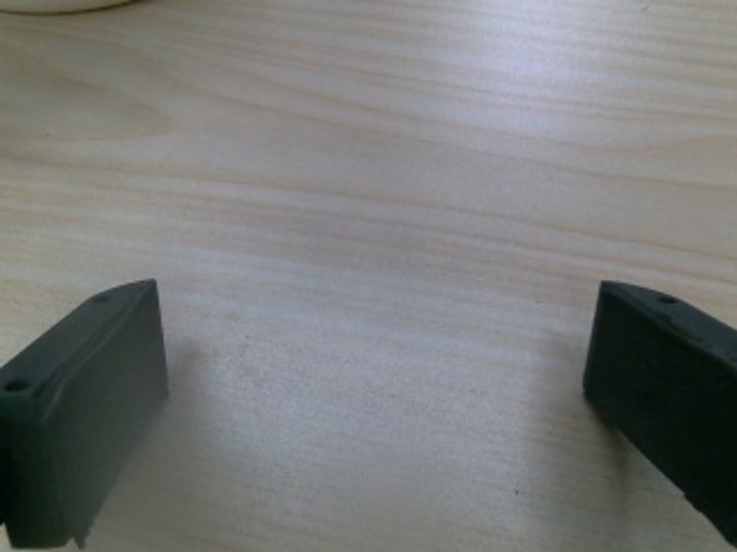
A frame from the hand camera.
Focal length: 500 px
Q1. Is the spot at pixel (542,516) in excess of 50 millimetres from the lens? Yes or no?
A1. yes

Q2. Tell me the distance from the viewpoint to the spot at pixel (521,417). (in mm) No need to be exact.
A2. 109 millimetres or so.

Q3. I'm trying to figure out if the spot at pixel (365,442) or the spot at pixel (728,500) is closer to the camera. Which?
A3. I'd say the spot at pixel (728,500).

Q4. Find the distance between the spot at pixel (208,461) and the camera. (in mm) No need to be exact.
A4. It's 100 millimetres away.

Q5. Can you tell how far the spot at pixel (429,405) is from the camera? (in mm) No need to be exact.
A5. Around 108 millimetres.

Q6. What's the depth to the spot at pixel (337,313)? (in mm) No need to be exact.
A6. 117 millimetres from the camera.

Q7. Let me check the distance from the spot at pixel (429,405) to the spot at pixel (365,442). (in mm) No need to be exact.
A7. Looks like 16 millimetres.

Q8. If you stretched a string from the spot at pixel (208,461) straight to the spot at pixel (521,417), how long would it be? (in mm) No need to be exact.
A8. Roughly 66 millimetres.

